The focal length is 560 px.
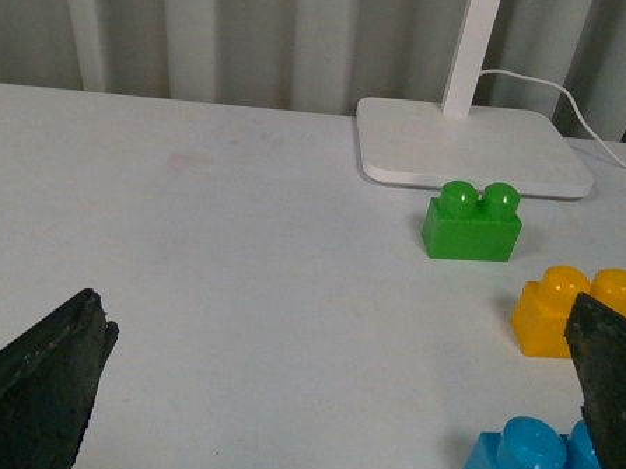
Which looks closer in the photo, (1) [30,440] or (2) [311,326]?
(1) [30,440]

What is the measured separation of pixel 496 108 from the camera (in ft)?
2.254

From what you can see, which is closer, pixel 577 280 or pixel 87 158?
pixel 577 280

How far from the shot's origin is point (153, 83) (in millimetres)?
722

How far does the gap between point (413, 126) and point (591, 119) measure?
25.4cm

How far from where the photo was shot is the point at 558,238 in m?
0.501

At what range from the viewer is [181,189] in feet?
1.689

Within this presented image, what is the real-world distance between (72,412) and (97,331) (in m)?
0.014

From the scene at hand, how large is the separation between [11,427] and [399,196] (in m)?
0.485

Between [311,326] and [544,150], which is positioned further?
[544,150]

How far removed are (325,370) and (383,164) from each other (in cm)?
25.1

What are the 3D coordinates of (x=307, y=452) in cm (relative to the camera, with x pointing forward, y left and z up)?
(31.6, 0.3, -12.1)

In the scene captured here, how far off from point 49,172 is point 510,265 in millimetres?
425

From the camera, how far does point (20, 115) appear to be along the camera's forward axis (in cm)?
60.8

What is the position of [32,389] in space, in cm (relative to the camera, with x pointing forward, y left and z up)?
(7.4, 3.8, -2.1)

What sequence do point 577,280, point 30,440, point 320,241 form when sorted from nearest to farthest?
point 30,440 < point 577,280 < point 320,241

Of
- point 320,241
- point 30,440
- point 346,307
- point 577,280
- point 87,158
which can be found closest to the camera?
point 30,440

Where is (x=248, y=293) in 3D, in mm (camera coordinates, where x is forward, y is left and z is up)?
(413, 48, -43)

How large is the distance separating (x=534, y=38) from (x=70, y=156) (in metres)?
0.541

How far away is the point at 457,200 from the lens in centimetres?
43.9

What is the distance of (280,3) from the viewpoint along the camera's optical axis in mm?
653

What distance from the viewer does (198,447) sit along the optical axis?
1.020 feet

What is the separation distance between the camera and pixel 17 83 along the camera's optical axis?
71.6 cm
